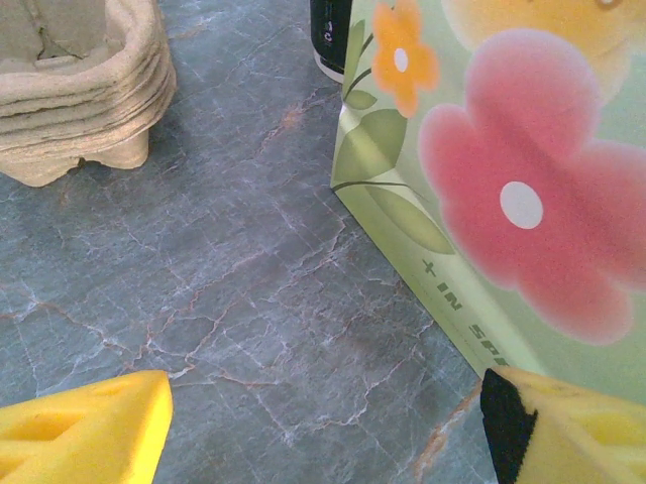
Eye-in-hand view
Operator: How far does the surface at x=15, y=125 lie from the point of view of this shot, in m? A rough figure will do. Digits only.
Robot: 0.14
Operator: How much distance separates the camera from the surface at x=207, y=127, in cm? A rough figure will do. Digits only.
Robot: 22
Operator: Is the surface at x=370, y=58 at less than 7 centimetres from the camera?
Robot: No
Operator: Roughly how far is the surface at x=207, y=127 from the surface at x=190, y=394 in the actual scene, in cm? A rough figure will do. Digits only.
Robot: 14
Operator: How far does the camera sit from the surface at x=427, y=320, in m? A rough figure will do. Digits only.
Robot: 0.18
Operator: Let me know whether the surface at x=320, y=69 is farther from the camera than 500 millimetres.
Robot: No
